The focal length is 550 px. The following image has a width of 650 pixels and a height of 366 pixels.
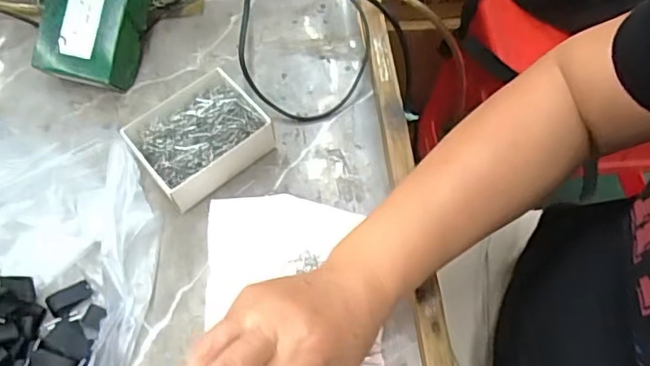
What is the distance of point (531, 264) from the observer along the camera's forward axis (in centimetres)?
43.7

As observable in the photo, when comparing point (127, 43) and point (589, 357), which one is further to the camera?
point (127, 43)

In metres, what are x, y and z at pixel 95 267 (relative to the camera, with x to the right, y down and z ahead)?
(-0.182, 0.067, 0.423)

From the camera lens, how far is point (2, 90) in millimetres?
514

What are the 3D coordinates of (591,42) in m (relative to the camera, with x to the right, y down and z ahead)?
(0.171, -0.090, 0.359)

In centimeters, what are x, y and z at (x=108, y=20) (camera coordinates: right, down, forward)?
(-19.0, -14.2, 47.1)

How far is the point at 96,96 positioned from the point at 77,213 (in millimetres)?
133

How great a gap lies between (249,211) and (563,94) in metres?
0.246

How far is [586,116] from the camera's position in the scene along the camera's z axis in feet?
1.184

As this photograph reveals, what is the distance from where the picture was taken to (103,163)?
1.442ft

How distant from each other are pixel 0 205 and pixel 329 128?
281 mm

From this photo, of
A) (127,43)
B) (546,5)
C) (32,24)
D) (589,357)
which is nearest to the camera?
(589,357)

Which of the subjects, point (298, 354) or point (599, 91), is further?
point (599, 91)

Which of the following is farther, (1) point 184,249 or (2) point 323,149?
(2) point 323,149

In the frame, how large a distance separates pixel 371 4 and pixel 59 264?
35.0 centimetres

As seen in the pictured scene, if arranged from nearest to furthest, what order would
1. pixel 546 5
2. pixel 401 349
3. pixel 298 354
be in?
1. pixel 298 354
2. pixel 401 349
3. pixel 546 5

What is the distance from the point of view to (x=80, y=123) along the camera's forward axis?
48.9cm

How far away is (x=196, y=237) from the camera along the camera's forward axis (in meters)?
0.435

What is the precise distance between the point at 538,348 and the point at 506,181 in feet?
0.370

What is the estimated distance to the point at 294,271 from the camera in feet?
1.382

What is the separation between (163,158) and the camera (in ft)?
1.393

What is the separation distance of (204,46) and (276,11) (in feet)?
0.268

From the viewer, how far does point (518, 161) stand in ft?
1.161
